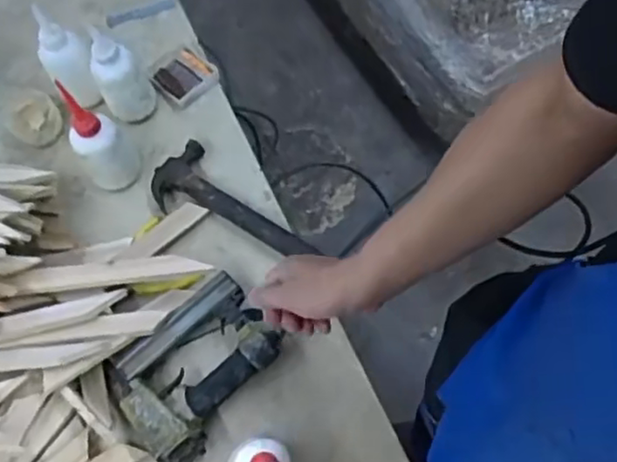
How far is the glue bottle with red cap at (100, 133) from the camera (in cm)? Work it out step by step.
Opposite edges: (59, 81), (119, 191)
True size ≈ 14.6 cm
Size in the image = √((119 - 59)² + (191 - 81)²) = 125 px
Focal length ≈ 650 px
Depth = focal length × true size / size in the image = 650 × 14.6 / 125 = 75.9 cm
